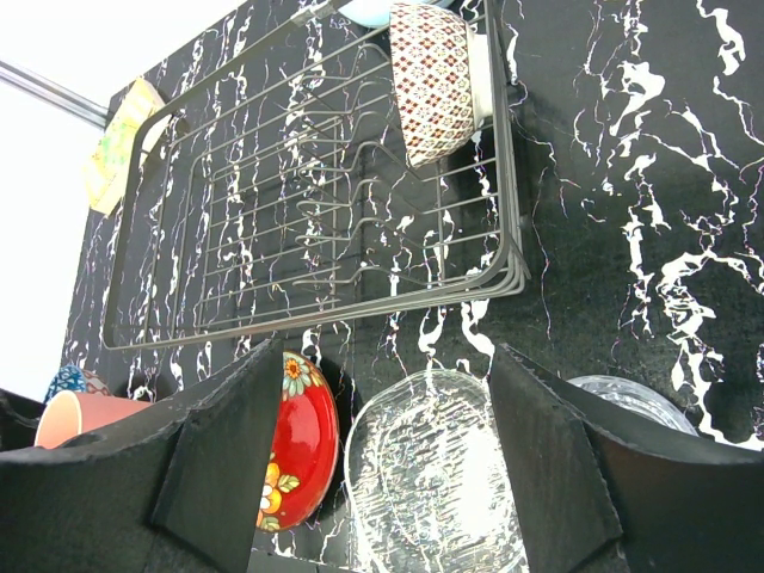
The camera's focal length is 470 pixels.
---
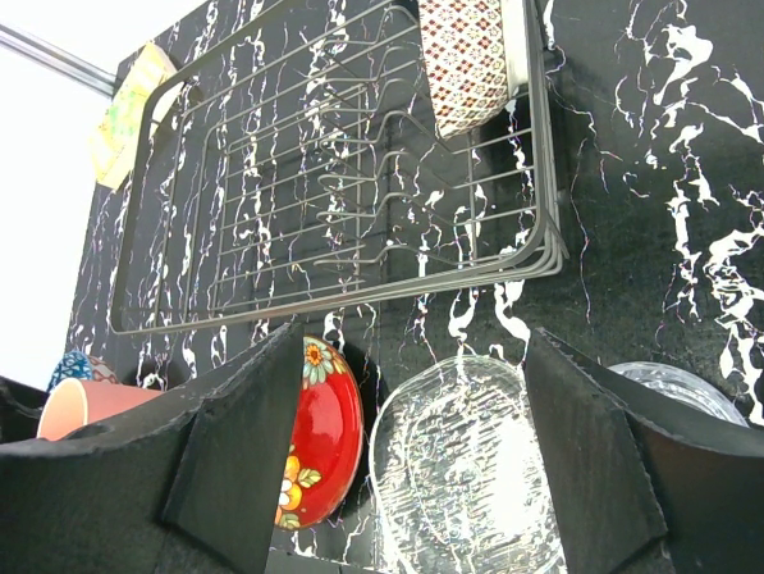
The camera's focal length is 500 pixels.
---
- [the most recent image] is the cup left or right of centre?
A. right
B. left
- B.
